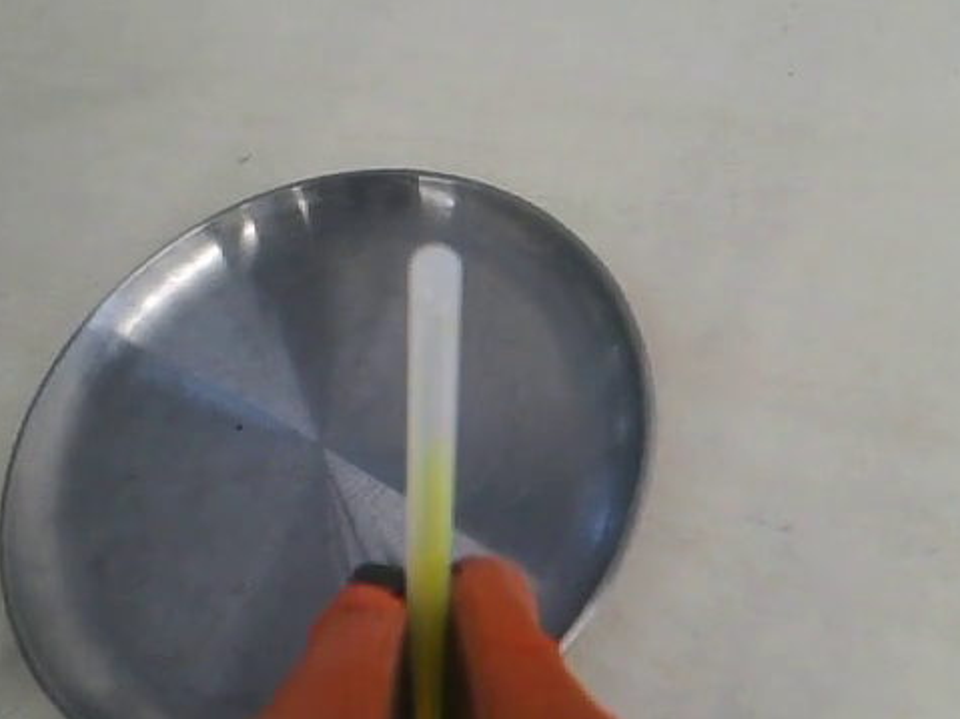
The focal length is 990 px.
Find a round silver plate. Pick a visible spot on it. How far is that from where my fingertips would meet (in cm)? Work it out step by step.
Where the fingertips would meet: at (428, 636), depth ≈ 12.0 cm
Round silver plate: at (205, 475), depth ≈ 39.6 cm
Ahead = object depth - fingertip depth = 39.6 - 12.0 = 27.6 cm
Right of the fingertips ≈ -9.0 cm
Down from the fingertips ≈ 0.9 cm
Total distance = √(ahead² + right² + down²) = √(27.6² + (-9.0)² + 0.9²) = 29.0 cm
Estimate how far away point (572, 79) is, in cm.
45.4
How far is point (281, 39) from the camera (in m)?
0.527
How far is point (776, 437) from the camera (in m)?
0.341
